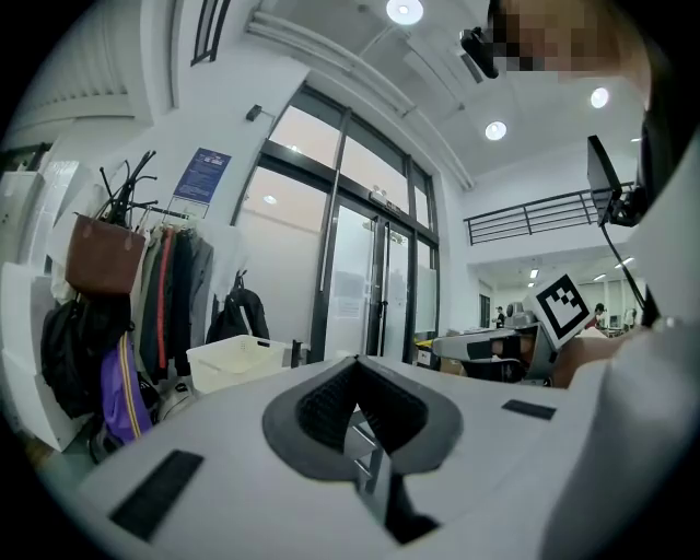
> I'd like to know which is nearer the camera: the spot at pixel column 424, row 189 or the basket @ column 238, row 360.
The basket @ column 238, row 360 is nearer.
> Measure the spot at pixel column 349, row 273 to the basket @ column 238, row 360, straight line.
Just about 146 cm.
> Distance between the spot at pixel column 424, row 189 and the spot at pixel column 354, row 268 please
Around 307 cm, point to point.
> When you look at this photo, can you tell me which of the two, the spot at pixel column 294, row 382 or the spot at pixel column 362, row 341, is positioned farther away from the camera that took it?
It would be the spot at pixel column 362, row 341.
> Quick sanity check: the spot at pixel column 416, row 185 more than 700 cm out from the camera? Answer yes or no.
No
> Work out how far the spot at pixel column 349, row 273 is from the camera's viewpoint.
I'd estimate 196 cm.
> how far away is the spot at pixel column 361, row 254 from the camera in this shot
It's roughly 209 cm from the lens.
